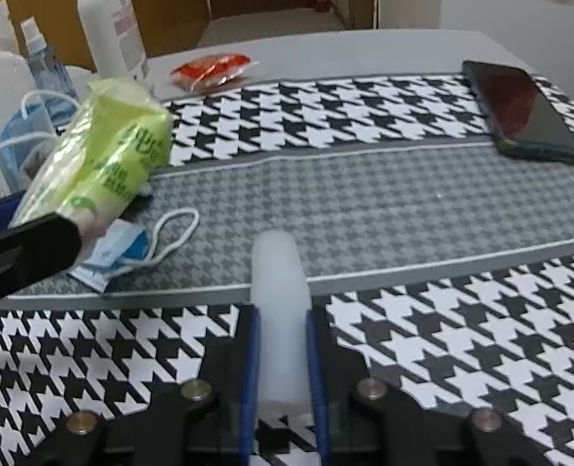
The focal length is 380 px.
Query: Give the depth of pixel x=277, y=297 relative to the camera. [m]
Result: 0.133 m or so.
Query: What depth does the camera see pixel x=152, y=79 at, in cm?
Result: It's roughly 40.6 cm from the lens.
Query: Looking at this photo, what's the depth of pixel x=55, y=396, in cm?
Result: 15.2 cm from the camera.
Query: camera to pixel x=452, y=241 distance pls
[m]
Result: Depth: 0.197 m.
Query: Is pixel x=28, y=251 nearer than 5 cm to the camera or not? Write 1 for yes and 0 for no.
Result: 0
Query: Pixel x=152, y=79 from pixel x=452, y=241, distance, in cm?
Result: The distance is about 37.7 cm.
